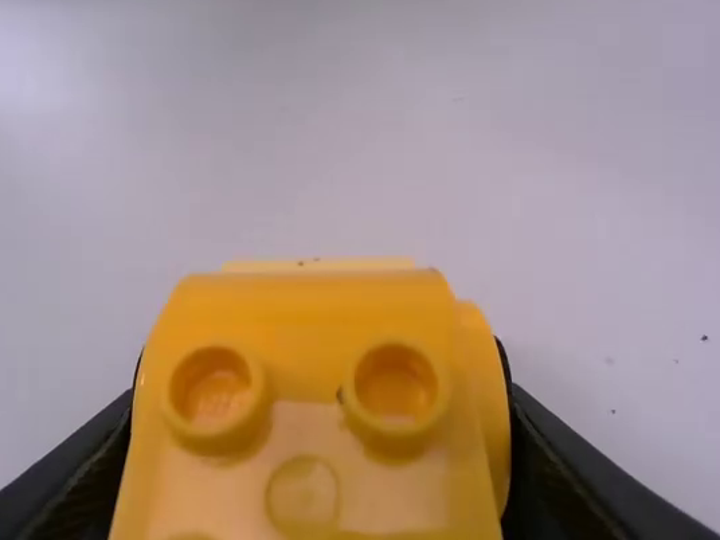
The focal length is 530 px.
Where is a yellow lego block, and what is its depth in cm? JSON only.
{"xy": [320, 399], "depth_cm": 6.6}
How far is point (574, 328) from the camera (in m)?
0.119
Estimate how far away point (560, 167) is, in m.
0.153
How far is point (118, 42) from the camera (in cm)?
20.9
